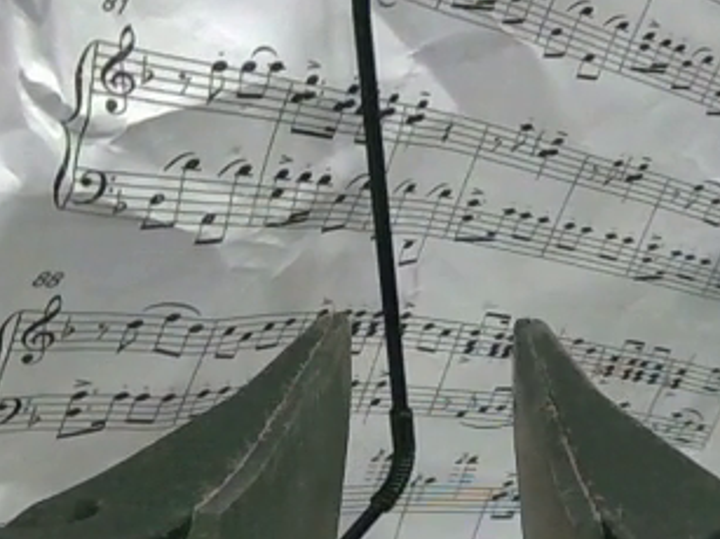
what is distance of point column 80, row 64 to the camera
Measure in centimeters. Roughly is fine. I'd estimate 14cm.
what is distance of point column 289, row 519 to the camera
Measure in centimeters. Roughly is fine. I'd estimate 9cm.
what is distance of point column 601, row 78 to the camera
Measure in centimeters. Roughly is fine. I'd estimate 19cm.
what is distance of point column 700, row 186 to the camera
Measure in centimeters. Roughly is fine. I'd estimate 22cm.
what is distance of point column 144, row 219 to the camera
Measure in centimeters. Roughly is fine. I'd estimate 16cm.
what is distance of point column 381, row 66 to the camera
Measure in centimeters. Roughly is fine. I'd estimate 17cm.
